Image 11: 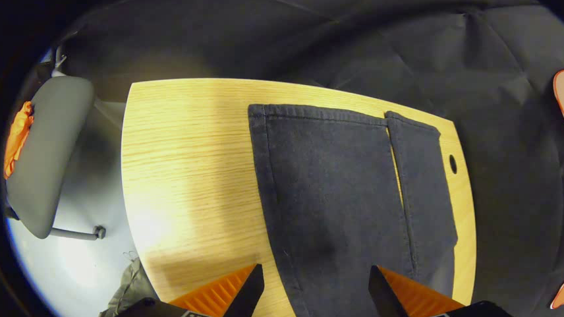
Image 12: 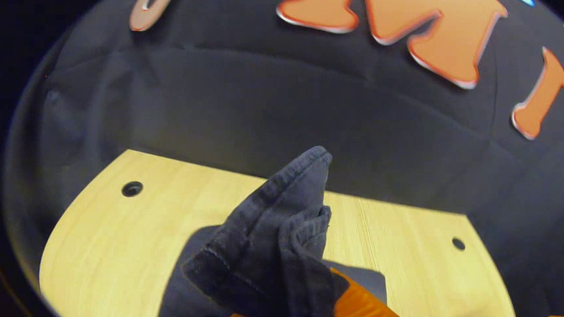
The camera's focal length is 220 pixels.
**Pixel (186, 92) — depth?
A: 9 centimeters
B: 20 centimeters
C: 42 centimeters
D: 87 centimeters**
C

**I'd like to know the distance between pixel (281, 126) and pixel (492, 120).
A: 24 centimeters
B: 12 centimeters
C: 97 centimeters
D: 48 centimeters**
D

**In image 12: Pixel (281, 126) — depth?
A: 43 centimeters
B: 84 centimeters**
A

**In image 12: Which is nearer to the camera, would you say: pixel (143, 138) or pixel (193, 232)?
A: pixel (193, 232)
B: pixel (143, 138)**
A

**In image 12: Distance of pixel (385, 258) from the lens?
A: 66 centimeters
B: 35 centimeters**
B

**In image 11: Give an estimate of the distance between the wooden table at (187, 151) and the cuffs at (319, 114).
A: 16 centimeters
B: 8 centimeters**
A

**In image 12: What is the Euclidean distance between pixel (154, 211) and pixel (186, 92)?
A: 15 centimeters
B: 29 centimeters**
B

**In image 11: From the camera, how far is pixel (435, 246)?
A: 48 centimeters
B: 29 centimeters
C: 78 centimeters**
B

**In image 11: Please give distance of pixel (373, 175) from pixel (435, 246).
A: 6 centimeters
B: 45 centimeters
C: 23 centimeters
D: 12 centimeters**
C

